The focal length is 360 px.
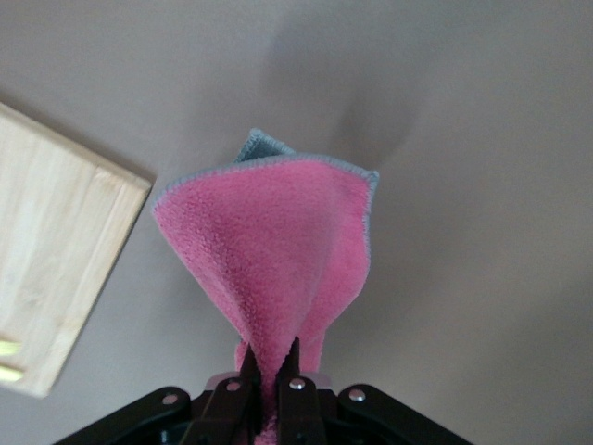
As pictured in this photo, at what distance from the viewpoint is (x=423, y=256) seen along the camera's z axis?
353 mm

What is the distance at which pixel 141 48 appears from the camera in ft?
0.851

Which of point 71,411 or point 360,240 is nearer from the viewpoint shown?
point 360,240

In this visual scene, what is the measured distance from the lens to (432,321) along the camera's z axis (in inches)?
15.60

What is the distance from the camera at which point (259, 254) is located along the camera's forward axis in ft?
0.480

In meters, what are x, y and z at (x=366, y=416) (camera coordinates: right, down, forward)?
(0.019, 0.054, 0.100)

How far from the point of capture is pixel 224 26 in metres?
0.253

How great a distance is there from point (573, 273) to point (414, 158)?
0.722 ft

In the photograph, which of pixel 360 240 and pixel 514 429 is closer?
pixel 360 240

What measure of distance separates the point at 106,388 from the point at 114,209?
0.896 ft

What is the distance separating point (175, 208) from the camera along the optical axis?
15.0 cm

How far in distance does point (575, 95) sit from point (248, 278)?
0.298 meters

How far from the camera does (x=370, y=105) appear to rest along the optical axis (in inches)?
11.06

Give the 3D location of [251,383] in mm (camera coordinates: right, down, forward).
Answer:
(-16, 54, 121)

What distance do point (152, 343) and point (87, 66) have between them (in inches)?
11.49

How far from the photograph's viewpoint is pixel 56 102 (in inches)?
10.93

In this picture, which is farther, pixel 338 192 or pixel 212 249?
pixel 338 192

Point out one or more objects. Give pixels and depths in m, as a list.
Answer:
- cloth (278, 250): 0.149 m
